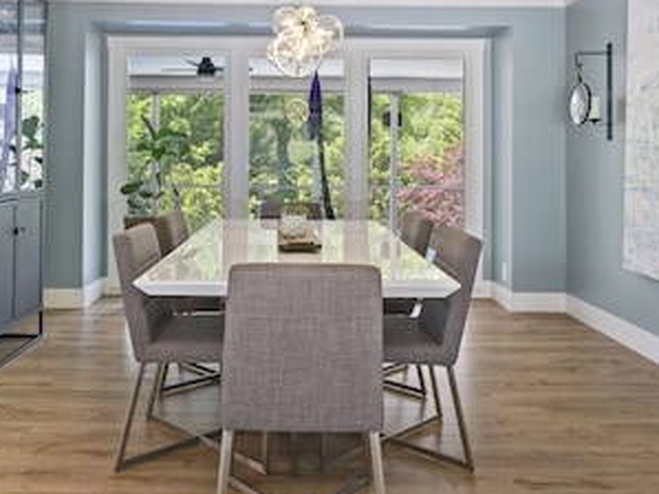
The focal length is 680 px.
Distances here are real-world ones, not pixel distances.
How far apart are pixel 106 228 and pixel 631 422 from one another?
407 cm

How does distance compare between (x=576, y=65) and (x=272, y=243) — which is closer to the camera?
(x=272, y=243)

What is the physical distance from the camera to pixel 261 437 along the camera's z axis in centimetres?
292

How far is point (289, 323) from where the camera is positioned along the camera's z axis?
1819mm

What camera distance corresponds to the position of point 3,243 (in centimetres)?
367

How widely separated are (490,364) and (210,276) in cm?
227

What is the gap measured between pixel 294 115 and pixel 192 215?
1.17 metres

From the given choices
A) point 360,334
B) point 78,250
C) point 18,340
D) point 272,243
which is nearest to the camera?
point 360,334

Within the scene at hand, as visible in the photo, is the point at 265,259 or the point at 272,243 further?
the point at 272,243

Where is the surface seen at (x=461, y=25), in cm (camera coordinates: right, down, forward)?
(100, -169, 506)

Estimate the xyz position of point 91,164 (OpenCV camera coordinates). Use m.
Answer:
(-1.84, -0.65, 5.13)

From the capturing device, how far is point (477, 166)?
562 centimetres

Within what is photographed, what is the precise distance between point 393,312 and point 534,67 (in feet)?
9.05

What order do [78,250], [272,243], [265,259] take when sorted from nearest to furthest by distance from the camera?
[265,259], [272,243], [78,250]

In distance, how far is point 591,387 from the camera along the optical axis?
3.60 m

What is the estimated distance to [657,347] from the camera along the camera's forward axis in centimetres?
399

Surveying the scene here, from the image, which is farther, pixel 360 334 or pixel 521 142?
pixel 521 142

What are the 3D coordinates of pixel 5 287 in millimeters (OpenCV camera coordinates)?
(-1787, 213, 3720)

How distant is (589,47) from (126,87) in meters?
3.57

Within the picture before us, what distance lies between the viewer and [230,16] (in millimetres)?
4886

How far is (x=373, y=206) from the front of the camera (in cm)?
569

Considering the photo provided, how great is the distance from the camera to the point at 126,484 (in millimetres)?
2460

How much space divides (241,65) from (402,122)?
4.65ft
